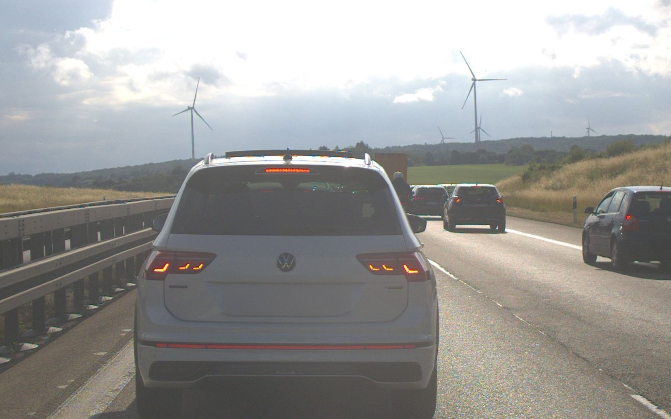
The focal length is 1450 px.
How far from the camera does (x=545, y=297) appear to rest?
18397 millimetres

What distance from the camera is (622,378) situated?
11014 millimetres

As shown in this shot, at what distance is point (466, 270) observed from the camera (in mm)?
23822

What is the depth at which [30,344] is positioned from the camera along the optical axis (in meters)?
14.1

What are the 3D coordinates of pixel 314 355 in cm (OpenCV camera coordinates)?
(-11, 79, 789)

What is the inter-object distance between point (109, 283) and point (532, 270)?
7.95 m

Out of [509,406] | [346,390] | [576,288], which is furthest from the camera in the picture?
[576,288]

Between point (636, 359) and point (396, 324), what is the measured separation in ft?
15.6

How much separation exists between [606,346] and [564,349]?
451mm

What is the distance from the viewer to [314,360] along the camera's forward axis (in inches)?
315

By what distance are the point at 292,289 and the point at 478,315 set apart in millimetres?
7911

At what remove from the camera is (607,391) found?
10.5m

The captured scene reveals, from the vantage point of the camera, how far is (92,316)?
1671cm

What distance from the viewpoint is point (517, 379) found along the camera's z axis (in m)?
11.0

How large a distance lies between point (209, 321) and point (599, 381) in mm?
4022

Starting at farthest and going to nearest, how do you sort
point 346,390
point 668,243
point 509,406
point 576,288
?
point 668,243 → point 576,288 → point 509,406 → point 346,390

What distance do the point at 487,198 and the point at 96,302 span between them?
27.0 m

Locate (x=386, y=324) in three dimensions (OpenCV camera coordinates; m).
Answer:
(0.28, 0.63, 7.99)

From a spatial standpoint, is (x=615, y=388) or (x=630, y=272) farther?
(x=630, y=272)

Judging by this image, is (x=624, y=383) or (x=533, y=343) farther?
(x=533, y=343)

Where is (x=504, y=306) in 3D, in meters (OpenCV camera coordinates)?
(1.99, 1.14, 17.09)

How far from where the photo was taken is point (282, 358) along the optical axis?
7.84 metres

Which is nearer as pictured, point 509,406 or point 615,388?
point 509,406
